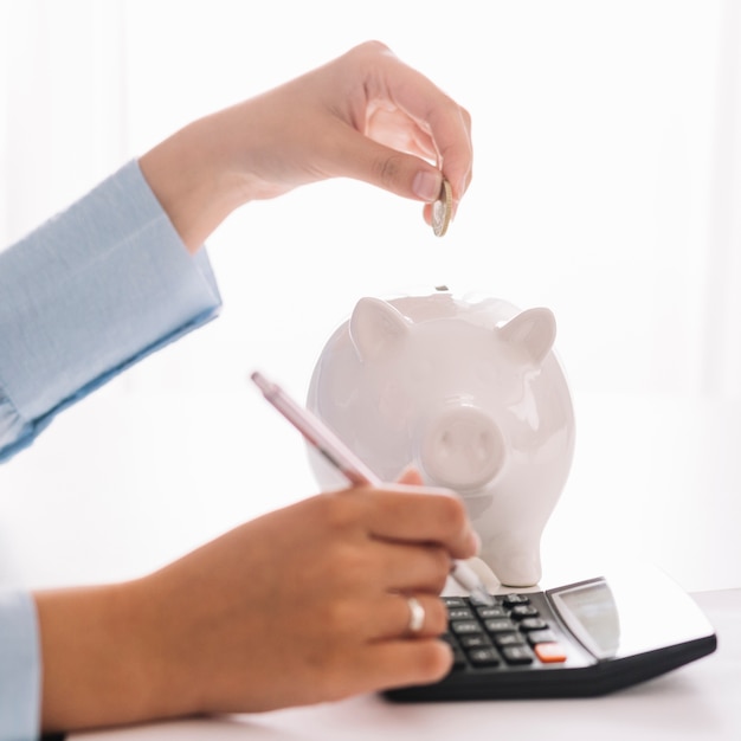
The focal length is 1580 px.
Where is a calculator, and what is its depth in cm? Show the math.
Pixel: (568, 640)
Endpoints: (384, 693), (703, 617)
Size in pixels = √((703 - 384)² + (693 - 617)²) = 328 px
Real size ≈ 12.7 cm
Depth = focal length × real size / size in pixels = 1580 × 12.7 / 328 = 61.2 cm
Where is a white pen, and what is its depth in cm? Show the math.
Pixel: (349, 465)
Endpoints: (252, 373), (491, 603)
Size in pixels = √((491 - 252)² + (603 - 373)²) = 332 px
Real size ≈ 11.9 cm
Depth = focal length × real size / size in pixels = 1580 × 11.9 / 332 = 56.6 cm
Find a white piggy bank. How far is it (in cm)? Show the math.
Pixel: (455, 411)
Endpoints: (353, 311), (554, 506)
Size in pixels = √((554 - 353)² + (506 - 311)²) = 280 px
Real size ≈ 12.6 cm
Depth = focal length × real size / size in pixels = 1580 × 12.6 / 280 = 71.1 cm
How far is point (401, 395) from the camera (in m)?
0.704
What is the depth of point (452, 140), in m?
0.786
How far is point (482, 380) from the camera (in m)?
0.705
